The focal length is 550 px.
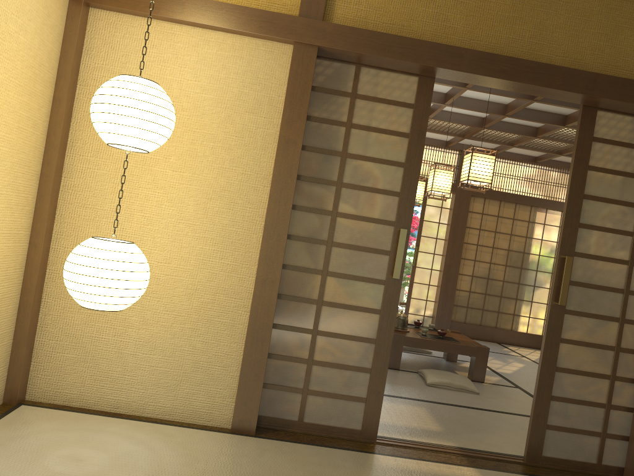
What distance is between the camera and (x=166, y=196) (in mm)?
3116

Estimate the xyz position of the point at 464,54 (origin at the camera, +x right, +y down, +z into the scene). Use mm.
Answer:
(843, -1052, 3147)

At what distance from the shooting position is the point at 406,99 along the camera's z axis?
10.9 ft

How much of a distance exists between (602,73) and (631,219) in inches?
36.1

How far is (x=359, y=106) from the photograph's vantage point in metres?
3.31

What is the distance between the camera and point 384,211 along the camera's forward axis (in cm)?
333

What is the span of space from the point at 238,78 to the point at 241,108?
0.57 feet

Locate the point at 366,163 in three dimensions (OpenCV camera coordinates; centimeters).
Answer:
(30, -45, 332)

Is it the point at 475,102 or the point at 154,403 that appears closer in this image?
the point at 154,403

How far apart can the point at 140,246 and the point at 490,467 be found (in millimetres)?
2395

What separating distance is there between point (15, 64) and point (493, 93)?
4468 millimetres

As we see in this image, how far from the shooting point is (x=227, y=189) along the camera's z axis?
3.14 m

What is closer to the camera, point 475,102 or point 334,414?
point 334,414

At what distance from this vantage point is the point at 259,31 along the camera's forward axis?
307 cm

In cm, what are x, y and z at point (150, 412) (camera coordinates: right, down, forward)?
(-94, 99, 312)

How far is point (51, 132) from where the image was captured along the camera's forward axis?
9.77 feet

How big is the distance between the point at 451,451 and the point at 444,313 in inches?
211

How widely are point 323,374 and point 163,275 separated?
111 cm

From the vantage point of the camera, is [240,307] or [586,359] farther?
[586,359]

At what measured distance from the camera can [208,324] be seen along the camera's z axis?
10.3 feet

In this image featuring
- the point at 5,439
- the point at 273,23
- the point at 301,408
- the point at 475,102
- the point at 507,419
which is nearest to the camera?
the point at 5,439

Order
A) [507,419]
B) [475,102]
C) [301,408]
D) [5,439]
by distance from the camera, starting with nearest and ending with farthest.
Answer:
[5,439] → [301,408] → [507,419] → [475,102]

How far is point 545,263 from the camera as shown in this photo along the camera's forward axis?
8.76m
